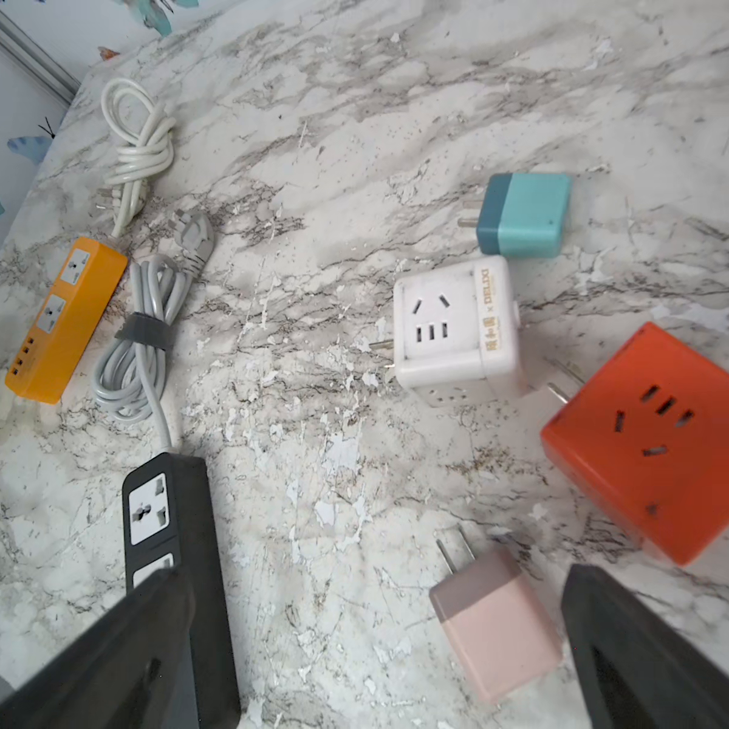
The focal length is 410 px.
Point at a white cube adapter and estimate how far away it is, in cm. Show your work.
Location: (457, 312)
Edge pixels: (393, 342), (518, 324)
Apparent span = sqrt((518 - 393)**2 + (342 - 324)**2) = 126 px
Actual span ~ 5.8 cm
Distance from the camera = focal length * actual span / apparent span = 410 * 5.8 / 126 = 18.9 cm
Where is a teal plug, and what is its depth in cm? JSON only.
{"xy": [517, 226], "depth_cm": 23.0}
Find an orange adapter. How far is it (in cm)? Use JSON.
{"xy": [672, 444], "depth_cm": 14.0}
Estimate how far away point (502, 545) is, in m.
0.21
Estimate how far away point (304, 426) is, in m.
0.28
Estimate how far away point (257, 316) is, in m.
0.33
